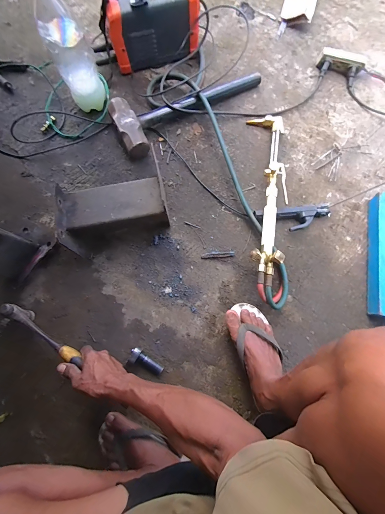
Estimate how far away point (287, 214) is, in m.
0.635
